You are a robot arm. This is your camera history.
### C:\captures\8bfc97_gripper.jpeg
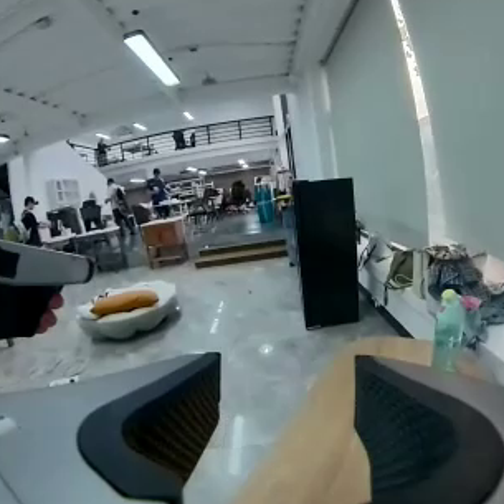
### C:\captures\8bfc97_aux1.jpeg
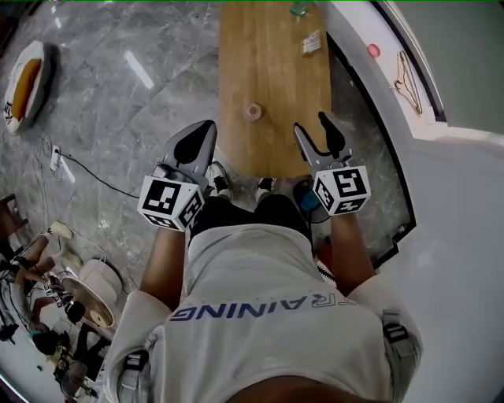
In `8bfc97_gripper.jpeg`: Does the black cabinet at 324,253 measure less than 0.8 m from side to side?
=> Yes.
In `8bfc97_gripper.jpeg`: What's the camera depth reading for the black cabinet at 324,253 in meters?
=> As far as I can tell, the black cabinet at 324,253 is 1.64 m from the camera.
